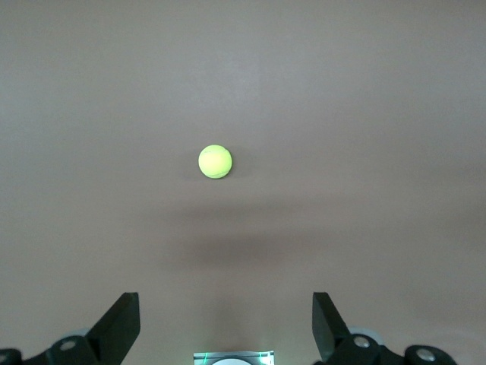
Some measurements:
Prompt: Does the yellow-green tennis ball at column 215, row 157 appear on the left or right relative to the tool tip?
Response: Left for the yellow-green tennis ball at column 215, row 157.

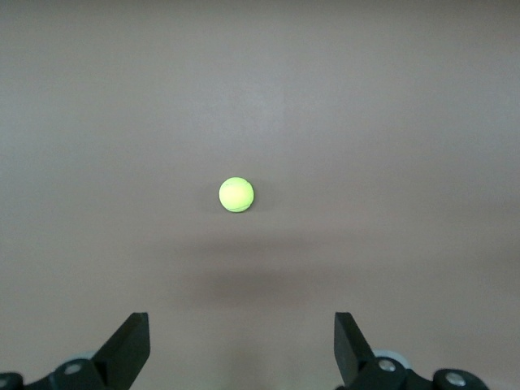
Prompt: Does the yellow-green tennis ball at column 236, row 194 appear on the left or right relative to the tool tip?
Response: Left for the yellow-green tennis ball at column 236, row 194.

